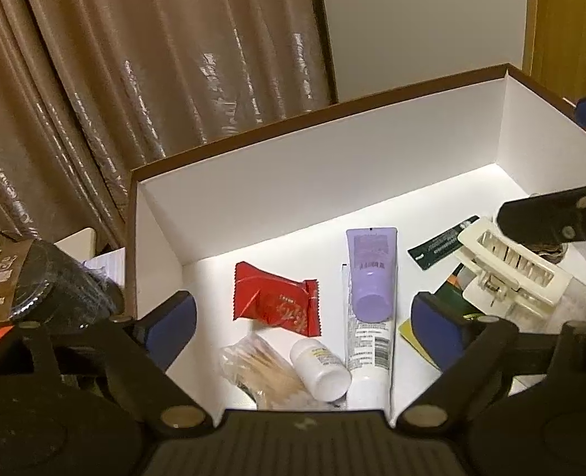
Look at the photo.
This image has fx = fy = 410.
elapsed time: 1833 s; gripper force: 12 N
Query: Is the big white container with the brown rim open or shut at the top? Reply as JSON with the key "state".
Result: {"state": "open"}
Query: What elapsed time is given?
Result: 1833 s
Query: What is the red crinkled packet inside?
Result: the white box
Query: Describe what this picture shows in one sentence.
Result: Dark gripper fingers reach over a white open box with a brown rim that holds a red packet, a purple tube, a small white bottle and other small items, with a shiny brownish curtain behind it.
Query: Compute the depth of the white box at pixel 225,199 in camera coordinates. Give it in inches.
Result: 13.2in
